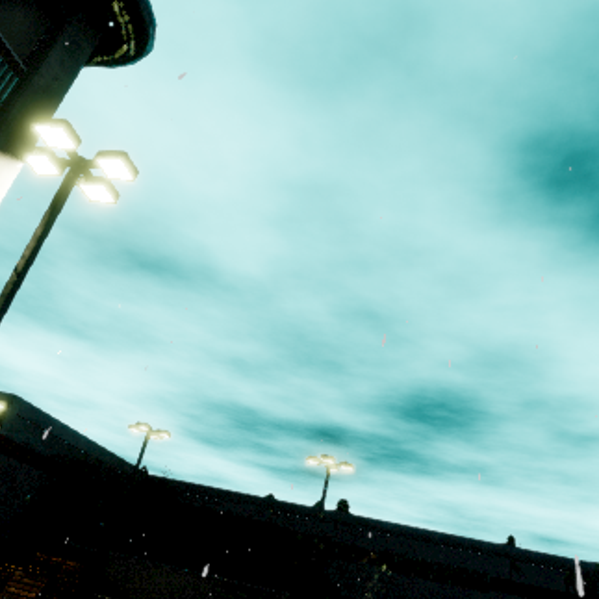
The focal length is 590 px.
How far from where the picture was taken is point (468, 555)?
5088 cm

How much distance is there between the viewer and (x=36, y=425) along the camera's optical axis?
4293cm

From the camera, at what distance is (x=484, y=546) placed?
50757 millimetres

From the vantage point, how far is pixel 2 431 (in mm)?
39645

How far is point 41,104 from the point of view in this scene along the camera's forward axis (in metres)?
12.1

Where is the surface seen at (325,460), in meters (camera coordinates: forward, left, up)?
(31.85, -1.40, -8.09)

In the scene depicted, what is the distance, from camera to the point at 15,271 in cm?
1121

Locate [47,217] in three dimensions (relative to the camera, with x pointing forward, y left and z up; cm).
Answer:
(1172, 495, 170)

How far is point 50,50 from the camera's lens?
12085mm

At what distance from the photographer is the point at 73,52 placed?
41.8 feet

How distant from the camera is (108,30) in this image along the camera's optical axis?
14.1 metres

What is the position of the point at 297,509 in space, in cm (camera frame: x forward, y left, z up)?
(5501, 7, -1808)
